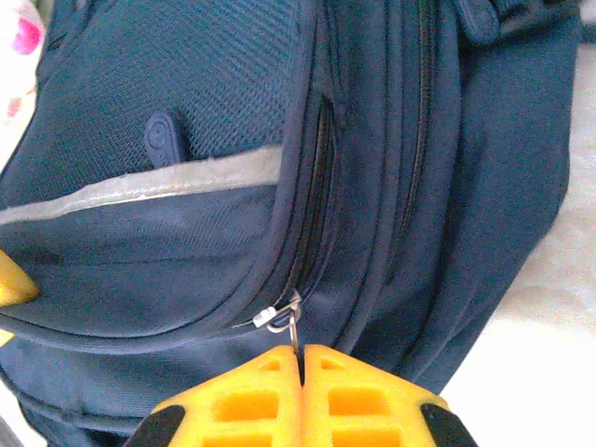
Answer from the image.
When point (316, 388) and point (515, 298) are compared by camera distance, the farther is point (515, 298).
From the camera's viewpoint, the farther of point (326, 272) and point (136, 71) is point (136, 71).
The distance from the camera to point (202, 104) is 11.9 cm.
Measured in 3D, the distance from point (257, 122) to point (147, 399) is 10.2 cm.
